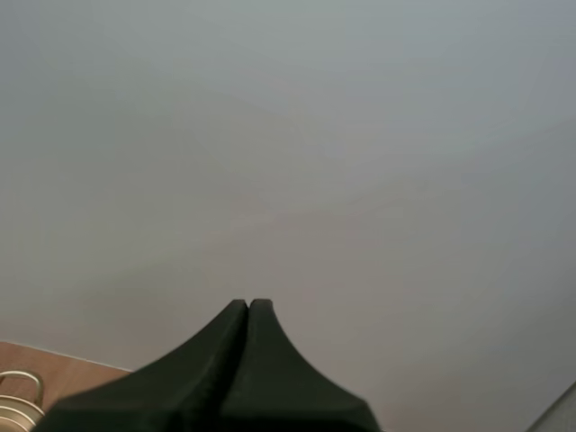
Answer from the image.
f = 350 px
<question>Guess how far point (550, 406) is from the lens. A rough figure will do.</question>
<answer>0.46 m.</answer>
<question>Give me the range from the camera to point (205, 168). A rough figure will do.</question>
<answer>0.35 m.</answer>
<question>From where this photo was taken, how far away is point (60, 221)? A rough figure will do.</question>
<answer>0.40 m.</answer>
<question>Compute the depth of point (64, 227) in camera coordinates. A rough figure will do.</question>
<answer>0.41 m.</answer>
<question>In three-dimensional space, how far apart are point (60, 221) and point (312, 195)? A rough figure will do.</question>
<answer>0.30 m.</answer>
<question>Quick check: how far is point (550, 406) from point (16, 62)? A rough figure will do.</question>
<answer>0.74 m.</answer>
